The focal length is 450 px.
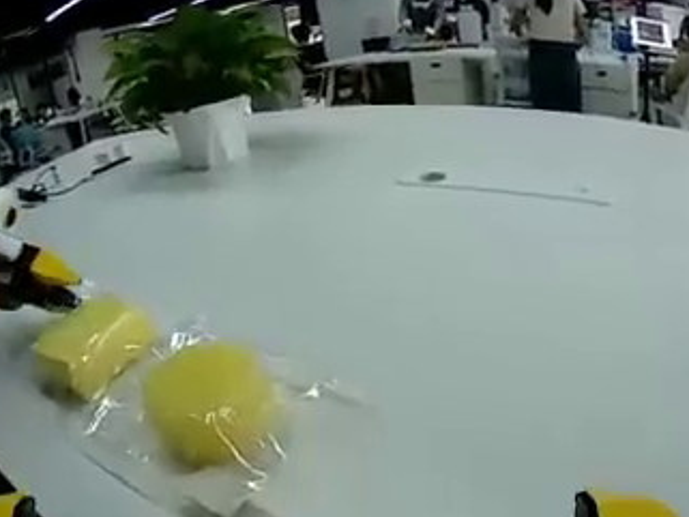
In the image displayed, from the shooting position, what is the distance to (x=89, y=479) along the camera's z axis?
0.236 metres

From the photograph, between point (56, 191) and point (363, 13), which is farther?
point (363, 13)

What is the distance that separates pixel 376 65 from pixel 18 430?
395.5 cm

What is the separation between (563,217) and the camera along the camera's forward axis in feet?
1.589

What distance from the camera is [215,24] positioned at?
2.366 feet

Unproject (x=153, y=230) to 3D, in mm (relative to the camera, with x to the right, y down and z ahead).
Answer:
(-272, -44, 608)

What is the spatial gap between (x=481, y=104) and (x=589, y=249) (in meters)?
3.074

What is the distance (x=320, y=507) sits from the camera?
0.707ft

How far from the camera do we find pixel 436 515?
20.2 centimetres

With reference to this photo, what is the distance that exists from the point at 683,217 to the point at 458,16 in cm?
528.0

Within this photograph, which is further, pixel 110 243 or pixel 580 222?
pixel 110 243

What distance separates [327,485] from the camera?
0.746 ft

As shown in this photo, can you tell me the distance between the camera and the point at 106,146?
1.449 meters

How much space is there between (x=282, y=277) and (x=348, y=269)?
0.213 ft

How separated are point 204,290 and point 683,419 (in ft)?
1.403

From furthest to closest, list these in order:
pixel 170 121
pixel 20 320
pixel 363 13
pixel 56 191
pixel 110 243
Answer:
pixel 363 13
pixel 56 191
pixel 170 121
pixel 110 243
pixel 20 320

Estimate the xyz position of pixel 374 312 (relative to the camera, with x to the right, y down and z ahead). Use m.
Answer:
(0.025, 0.043, 0.368)

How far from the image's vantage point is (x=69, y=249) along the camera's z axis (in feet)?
1.988

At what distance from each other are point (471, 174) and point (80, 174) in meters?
1.016

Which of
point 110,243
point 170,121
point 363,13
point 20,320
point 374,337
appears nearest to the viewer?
point 374,337

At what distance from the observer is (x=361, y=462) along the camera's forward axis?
0.240 metres

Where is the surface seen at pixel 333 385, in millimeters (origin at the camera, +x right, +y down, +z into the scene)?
(-7, 86, 299)

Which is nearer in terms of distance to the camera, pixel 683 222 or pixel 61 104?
pixel 683 222
